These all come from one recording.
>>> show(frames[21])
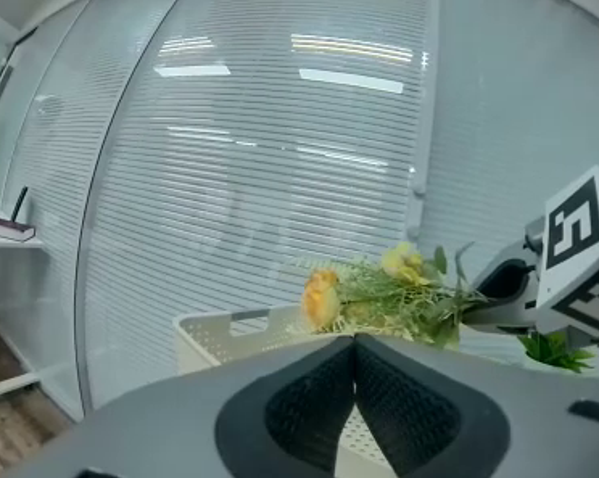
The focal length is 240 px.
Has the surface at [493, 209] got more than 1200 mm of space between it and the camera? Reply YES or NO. NO
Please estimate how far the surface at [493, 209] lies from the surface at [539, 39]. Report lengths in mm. Roughly 793 mm.
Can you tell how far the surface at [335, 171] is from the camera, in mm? Around 597 mm.
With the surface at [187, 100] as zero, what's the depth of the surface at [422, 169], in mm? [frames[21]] Something like -171 mm.
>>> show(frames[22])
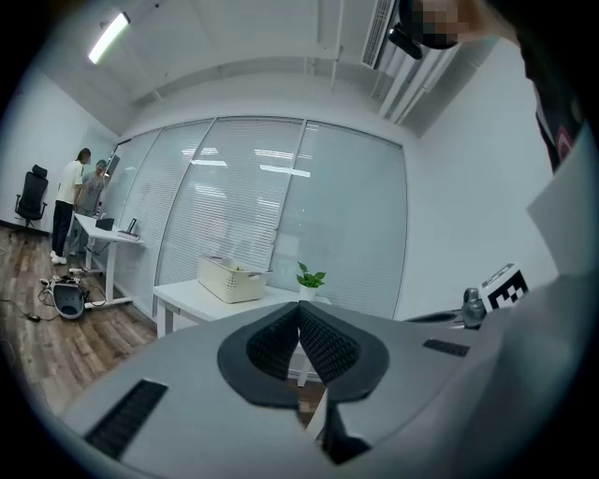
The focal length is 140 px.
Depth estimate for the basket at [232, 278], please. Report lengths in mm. About 514 mm from the camera.
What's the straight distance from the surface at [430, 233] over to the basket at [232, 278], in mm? 1631 mm or so.
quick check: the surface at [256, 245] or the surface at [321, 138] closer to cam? The surface at [256, 245], it seems.
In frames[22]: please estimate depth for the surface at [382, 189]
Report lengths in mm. I'd estimate 1132 mm.
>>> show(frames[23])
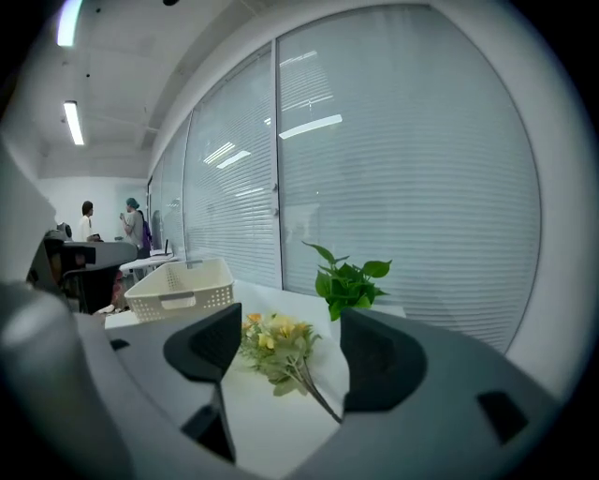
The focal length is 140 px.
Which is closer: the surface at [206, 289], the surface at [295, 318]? That would be the surface at [206, 289].
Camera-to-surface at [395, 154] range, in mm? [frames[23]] I'd estimate 355 mm.
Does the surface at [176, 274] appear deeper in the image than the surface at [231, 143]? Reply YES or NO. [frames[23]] NO
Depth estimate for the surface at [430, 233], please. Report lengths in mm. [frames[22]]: The depth is 1069 mm.
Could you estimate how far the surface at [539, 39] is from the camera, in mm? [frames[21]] Approximately 455 mm.
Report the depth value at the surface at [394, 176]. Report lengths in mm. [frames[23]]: I'd say 368 mm.
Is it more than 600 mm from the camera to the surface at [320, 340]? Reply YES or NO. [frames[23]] NO
